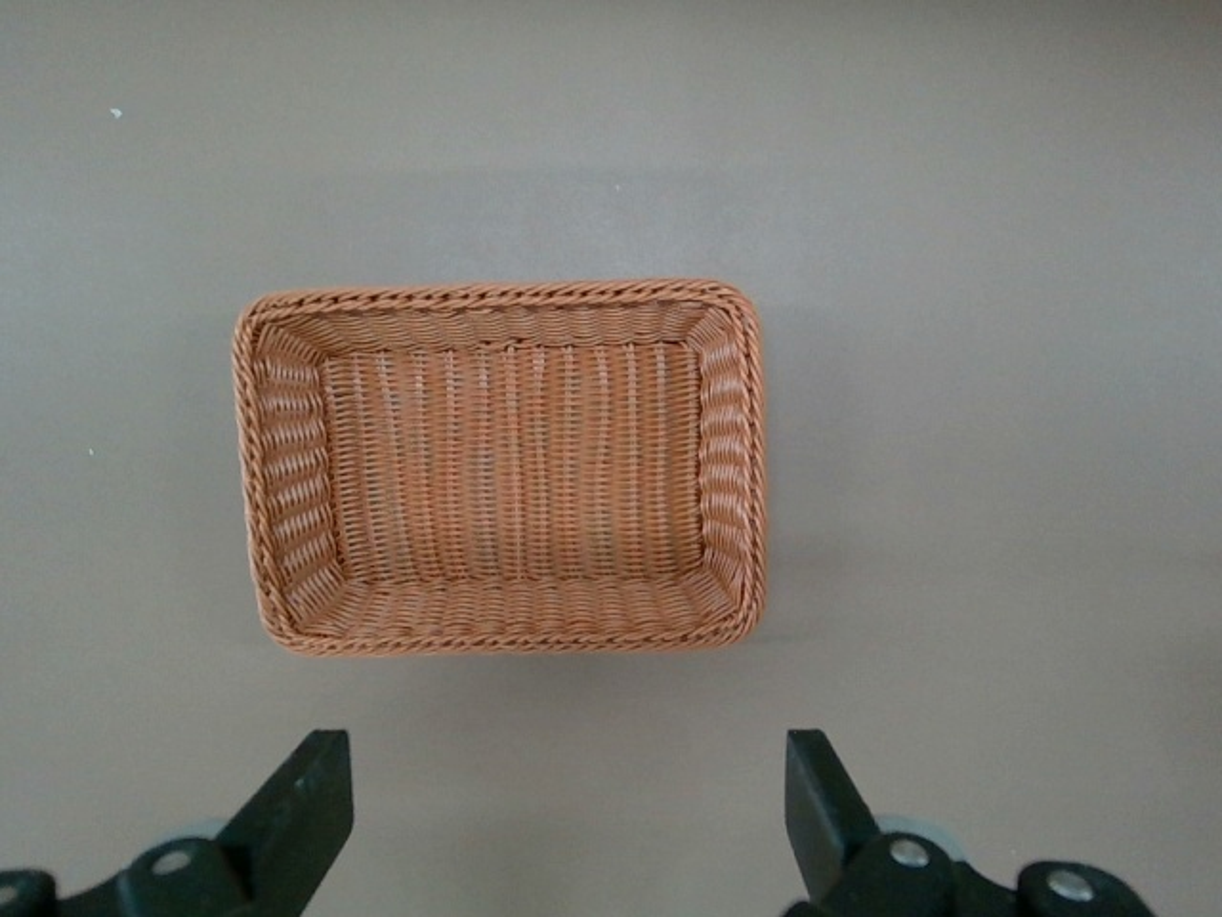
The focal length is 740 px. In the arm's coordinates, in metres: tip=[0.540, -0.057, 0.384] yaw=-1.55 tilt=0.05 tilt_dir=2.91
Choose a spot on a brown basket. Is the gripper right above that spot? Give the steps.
Brown basket: at (270, 480)
Spot straight below the gripper: (610, 477)
Error right in the image ~ -0.228 m
Error up in the image ~ 0.011 m
Image right, in the arm's axes = (cos(yaw), sin(yaw)) = (cos(-1.55), sin(-1.55)) = (0.021, -1.000)
Image up, in the arm's axes = (-sin(yaw), cos(yaw)) = (1.000, 0.021)
Move = error right * image right + error up * image up = -0.228 * (0.021, -1.000) + 0.011 * (1.000, 0.021) = (0.006, 0.228) m
Target = tip + move = (0.540, -0.057) + (0.006, 0.228) = (0.546, 0.171) m
Distance to move = sqrt(0.006**2 + 0.228**2) = 0.228 m
Lined up (within 0.02 m)? 0.228 >= 0.02, so no
